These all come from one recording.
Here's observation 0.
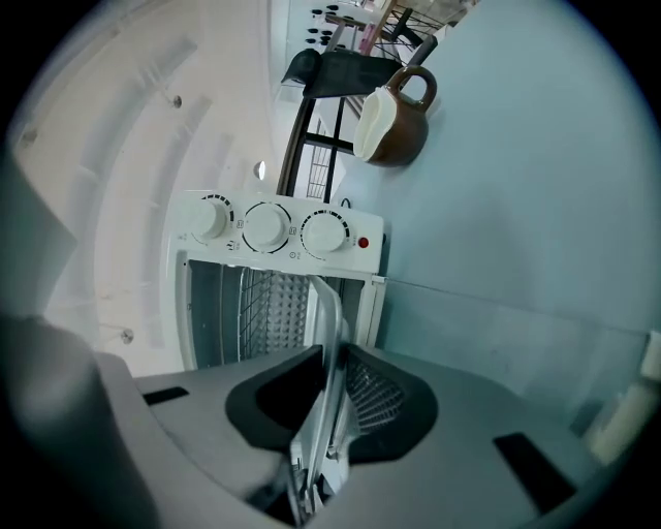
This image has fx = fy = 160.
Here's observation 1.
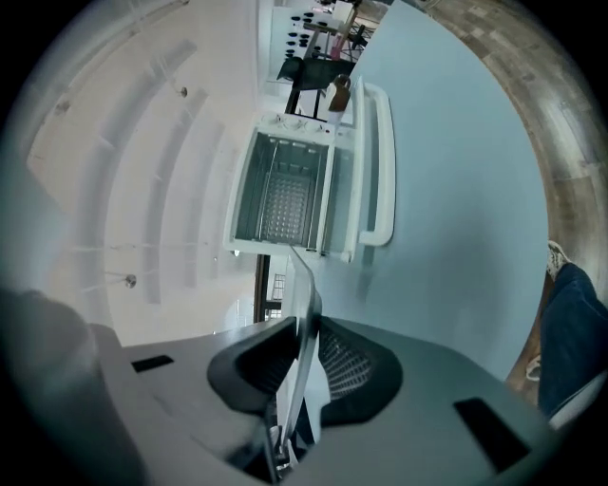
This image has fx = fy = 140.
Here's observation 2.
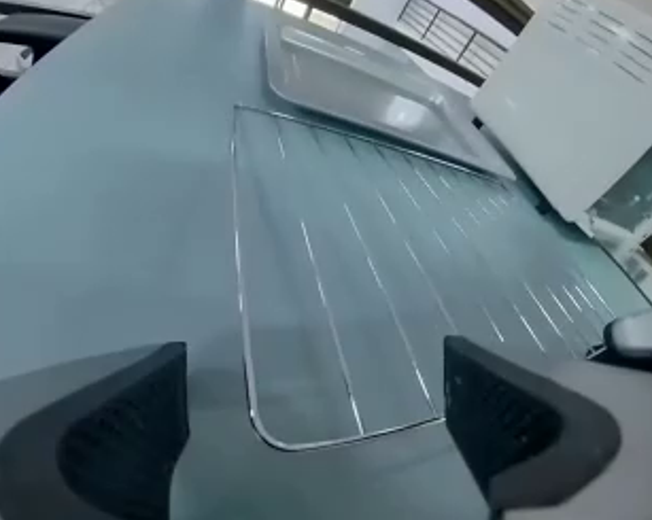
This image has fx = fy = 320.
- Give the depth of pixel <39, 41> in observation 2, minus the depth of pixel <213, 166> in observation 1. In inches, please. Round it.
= -131
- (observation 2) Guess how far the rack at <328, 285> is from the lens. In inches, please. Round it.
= 6
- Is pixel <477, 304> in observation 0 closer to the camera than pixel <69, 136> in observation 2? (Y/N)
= Y.
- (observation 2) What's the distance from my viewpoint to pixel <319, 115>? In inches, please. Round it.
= 10
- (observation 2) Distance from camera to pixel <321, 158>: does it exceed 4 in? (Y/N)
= Y.
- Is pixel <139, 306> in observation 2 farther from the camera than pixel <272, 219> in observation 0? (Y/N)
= N.
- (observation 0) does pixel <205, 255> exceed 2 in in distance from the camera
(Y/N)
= Y.
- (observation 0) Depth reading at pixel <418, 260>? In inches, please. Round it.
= 6
